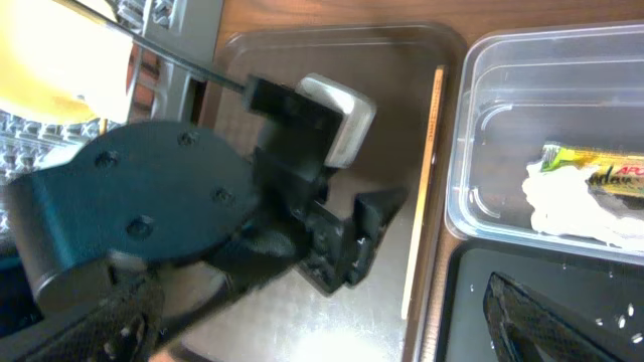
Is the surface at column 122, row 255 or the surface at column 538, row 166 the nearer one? the surface at column 122, row 255
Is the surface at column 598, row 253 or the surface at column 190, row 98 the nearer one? the surface at column 598, row 253
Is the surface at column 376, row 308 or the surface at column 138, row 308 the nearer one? the surface at column 138, row 308
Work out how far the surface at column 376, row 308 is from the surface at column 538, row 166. roughly 0.186 m
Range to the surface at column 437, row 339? roughly 0.280 m
